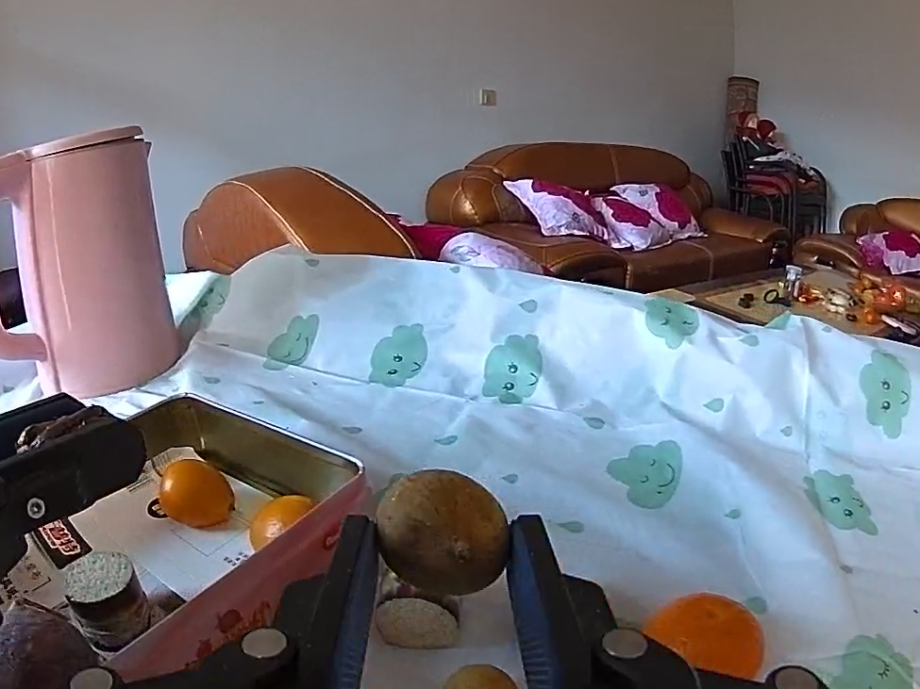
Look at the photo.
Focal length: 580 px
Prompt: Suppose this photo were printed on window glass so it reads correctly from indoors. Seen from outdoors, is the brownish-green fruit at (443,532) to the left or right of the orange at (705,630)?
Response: Right

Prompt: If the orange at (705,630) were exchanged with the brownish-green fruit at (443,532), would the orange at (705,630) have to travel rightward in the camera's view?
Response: No

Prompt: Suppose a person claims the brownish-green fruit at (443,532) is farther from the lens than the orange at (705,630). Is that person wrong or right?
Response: Wrong

